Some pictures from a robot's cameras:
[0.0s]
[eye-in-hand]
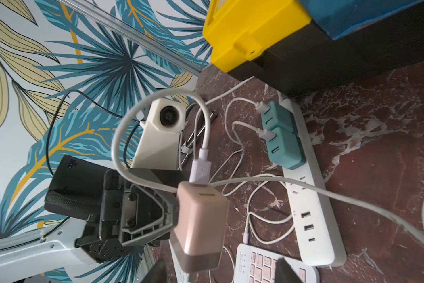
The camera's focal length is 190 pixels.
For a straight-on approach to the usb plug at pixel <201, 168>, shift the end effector 15 millimetres to the left and 11 millimetres up.
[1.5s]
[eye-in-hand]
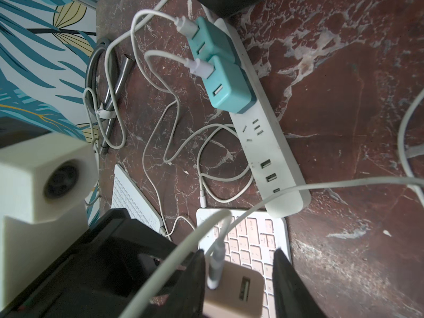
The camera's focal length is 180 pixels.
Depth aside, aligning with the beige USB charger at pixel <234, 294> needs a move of 2 millimetres to the left and 28 millimetres down.
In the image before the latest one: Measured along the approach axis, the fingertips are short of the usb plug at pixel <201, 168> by 73 millimetres.
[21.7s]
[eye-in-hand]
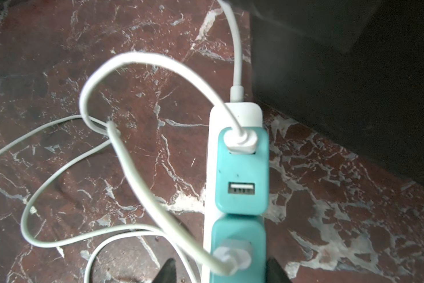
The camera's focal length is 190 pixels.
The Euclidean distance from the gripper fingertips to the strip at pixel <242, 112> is 97 millimetres.
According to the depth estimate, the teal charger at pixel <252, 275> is 85 millimetres from the camera.
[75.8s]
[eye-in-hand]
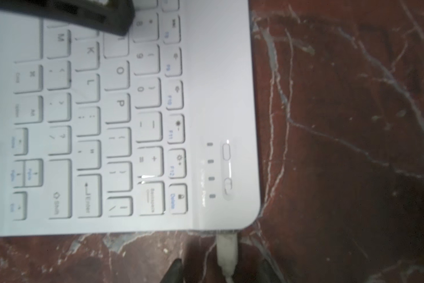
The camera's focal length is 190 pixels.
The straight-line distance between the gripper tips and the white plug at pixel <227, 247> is 10 millimetres.
